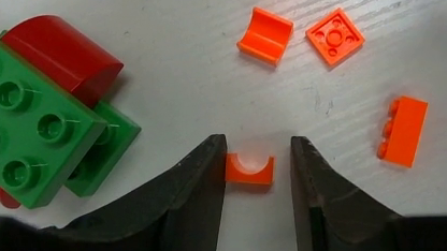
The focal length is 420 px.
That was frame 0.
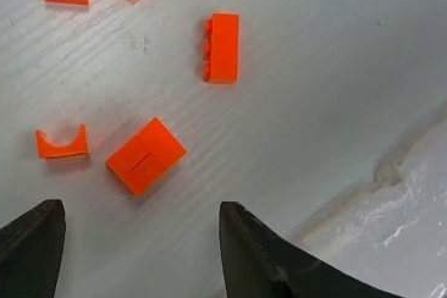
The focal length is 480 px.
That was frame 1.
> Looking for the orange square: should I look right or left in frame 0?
Right
